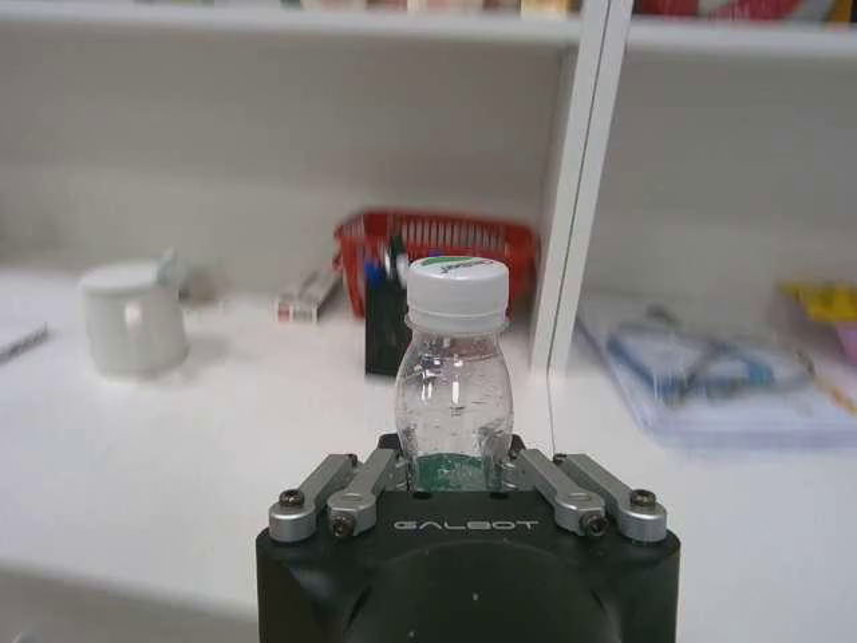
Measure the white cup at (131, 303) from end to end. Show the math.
Physical size ~ 11.0 cm
Endpoints: (125, 263), (142, 374)
Apparent size = sqrt((142 - 125)**2 + (374 - 263)**2) = 112 px
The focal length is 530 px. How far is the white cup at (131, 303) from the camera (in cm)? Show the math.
Distance from the camera = focal length * physical size / apparent size = 530 * 11.0 / 112 = 52.1 cm
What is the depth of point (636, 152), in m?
0.689
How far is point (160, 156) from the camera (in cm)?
79.2
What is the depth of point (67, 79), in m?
0.765
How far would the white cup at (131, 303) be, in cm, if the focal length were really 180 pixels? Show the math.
Distance from the camera = focal length * physical size / apparent size = 180 * 11.0 / 112 = 17.7 cm
